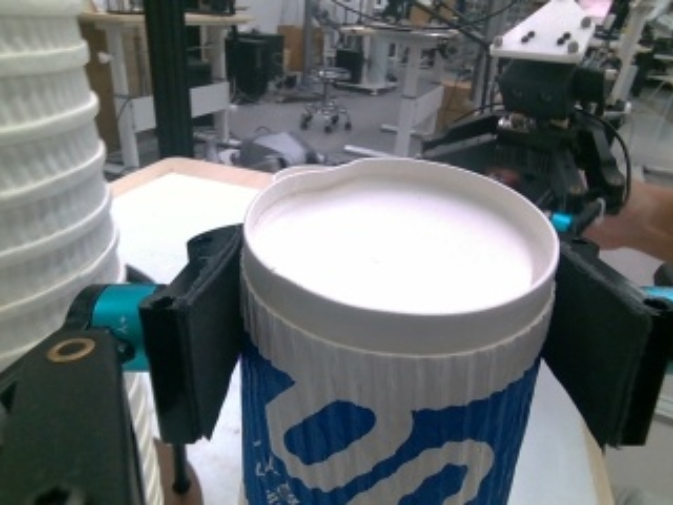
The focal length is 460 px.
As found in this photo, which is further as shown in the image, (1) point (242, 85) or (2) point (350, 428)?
(1) point (242, 85)

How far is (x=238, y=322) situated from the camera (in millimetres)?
92

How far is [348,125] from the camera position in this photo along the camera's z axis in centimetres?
350.8

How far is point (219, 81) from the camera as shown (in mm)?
2691

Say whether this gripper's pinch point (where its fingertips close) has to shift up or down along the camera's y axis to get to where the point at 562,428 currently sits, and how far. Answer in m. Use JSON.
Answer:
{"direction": "down", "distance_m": 0.108}

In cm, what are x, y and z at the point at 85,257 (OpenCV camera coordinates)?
(-7.2, 0.2, 13.2)

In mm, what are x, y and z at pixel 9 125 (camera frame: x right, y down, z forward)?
(-74, -29, 104)

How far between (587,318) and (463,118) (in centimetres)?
26.0

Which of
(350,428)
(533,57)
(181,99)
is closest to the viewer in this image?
(350,428)

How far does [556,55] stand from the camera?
0.786 feet

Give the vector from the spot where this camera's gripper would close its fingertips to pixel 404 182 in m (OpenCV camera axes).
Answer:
(0.006, -0.026, 0.005)

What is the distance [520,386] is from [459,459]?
17 mm

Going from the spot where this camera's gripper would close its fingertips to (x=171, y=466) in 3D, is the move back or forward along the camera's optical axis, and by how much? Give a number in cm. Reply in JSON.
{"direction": "forward", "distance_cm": 11.1}

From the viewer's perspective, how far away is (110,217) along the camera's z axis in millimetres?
146

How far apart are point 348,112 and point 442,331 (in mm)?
3997

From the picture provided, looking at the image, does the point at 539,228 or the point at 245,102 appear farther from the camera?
the point at 245,102

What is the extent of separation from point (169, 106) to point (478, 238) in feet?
4.613

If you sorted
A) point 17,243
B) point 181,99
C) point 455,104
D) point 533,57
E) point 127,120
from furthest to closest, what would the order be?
point 455,104
point 127,120
point 181,99
point 533,57
point 17,243

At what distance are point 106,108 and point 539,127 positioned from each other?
2614mm

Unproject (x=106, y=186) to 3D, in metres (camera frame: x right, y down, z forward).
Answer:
(-0.071, -0.021, 0.142)

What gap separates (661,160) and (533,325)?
3926mm

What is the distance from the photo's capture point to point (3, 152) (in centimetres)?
10.5

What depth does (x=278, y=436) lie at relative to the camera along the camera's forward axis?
84mm

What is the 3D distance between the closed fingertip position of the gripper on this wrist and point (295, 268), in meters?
0.038

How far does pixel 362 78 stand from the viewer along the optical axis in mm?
4396

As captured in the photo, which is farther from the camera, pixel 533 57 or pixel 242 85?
pixel 242 85

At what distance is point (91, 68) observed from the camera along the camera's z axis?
90.85 inches
